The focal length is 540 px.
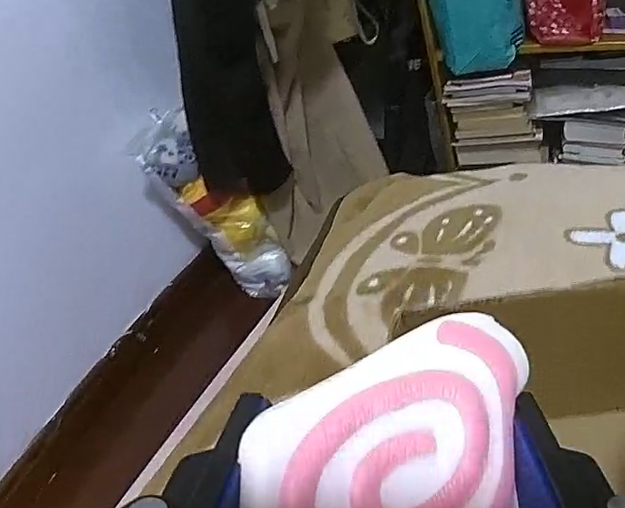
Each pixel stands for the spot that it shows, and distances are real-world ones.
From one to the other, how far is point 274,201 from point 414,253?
70.4cm

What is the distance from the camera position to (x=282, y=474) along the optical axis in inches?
3.51

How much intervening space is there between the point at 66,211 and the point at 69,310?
0.671 ft

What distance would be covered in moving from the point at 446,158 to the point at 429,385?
46.85 inches

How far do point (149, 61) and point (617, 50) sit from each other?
104.2 cm

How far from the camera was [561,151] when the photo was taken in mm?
1121

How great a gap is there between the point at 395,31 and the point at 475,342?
119.9cm

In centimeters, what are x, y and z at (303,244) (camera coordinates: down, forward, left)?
(-2.2, 126.1, 2.2)

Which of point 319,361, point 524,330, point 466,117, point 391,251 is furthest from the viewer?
point 466,117

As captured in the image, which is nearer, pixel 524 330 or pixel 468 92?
pixel 524 330

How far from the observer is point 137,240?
1.212 m

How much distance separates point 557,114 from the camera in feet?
3.488

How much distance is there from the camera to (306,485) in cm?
8.8

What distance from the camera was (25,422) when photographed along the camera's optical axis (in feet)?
3.161

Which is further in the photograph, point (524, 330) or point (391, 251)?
point (391, 251)

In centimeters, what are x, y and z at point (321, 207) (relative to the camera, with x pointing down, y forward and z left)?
(-10.7, 124.2, -2.0)

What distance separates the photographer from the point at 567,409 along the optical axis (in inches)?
11.56

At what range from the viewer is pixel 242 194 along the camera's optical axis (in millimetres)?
1165

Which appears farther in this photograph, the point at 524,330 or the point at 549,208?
the point at 549,208

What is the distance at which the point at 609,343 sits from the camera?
0.831 feet

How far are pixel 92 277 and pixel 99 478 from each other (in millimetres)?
426

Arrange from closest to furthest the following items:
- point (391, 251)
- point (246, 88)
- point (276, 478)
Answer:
1. point (276, 478)
2. point (391, 251)
3. point (246, 88)

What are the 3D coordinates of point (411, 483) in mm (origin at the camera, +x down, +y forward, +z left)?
(41, 90, -17)
